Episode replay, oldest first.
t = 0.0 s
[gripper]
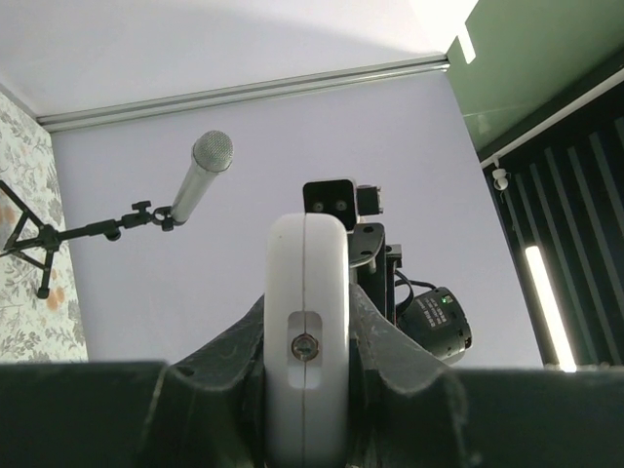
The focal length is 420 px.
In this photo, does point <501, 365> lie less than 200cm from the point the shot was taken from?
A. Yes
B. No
A.
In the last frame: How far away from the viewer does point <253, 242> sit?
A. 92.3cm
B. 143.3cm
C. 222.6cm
A.
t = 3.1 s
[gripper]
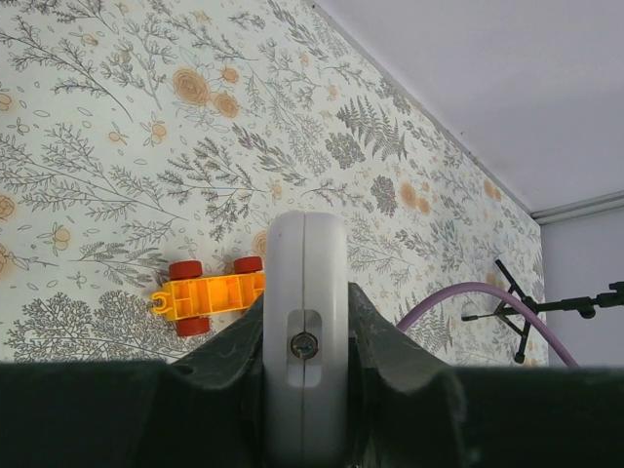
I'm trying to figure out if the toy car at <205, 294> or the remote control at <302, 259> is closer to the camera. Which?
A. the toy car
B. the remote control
B.
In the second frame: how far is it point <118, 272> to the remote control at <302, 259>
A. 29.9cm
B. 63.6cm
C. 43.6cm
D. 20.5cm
A.
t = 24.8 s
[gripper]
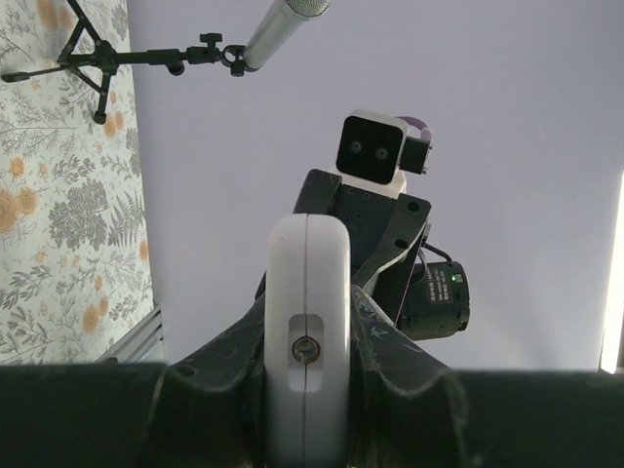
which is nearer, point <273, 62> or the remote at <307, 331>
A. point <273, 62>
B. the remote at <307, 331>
B.
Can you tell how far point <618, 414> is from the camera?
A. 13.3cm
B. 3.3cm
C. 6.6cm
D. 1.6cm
B.
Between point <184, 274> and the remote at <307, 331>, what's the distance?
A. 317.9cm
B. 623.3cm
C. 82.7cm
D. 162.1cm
C.
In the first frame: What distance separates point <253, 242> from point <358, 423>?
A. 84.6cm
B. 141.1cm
A.
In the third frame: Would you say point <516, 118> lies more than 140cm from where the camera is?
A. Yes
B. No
B.
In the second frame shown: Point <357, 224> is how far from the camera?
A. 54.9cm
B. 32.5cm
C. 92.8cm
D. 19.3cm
A.
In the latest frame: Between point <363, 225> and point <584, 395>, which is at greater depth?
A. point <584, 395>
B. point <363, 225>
B.
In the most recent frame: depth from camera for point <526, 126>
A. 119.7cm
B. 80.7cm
B.
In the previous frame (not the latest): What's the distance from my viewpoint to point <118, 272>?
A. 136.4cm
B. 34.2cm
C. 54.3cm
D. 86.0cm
B.
